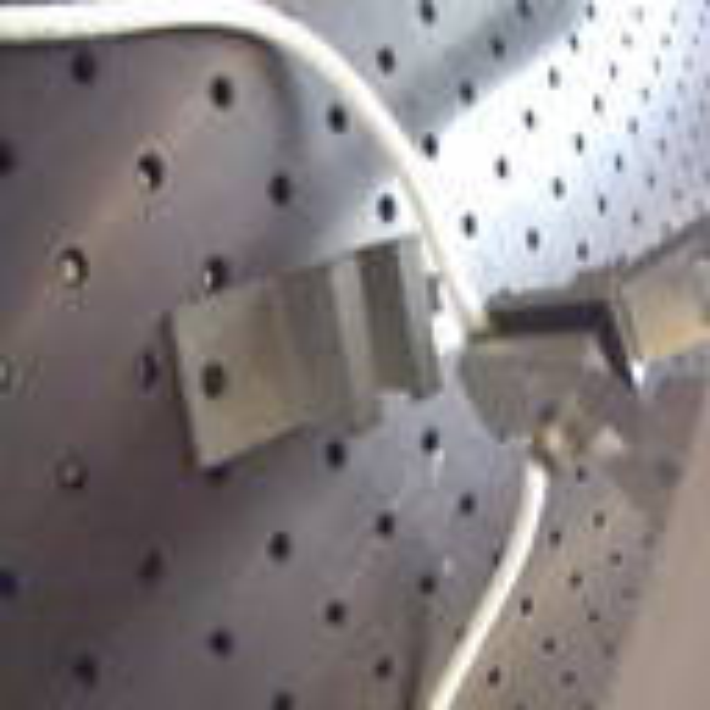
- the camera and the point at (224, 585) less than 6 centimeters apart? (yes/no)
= No.
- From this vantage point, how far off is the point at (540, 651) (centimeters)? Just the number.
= 22.1
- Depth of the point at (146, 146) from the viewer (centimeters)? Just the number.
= 12.6
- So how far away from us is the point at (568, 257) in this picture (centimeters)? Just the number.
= 22.2
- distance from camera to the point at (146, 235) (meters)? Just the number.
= 0.127
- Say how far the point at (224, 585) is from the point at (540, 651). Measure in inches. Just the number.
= 5.6
